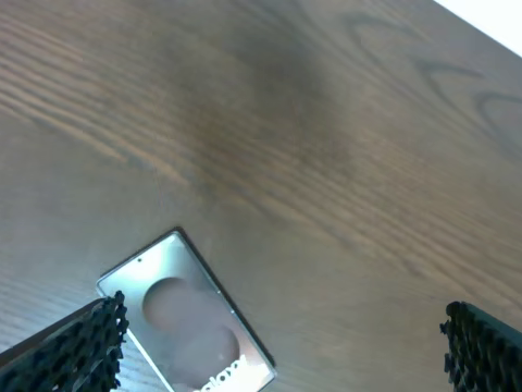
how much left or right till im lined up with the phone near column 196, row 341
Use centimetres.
left: 8.5 centimetres
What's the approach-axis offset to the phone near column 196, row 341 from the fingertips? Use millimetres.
approx. 148 millimetres
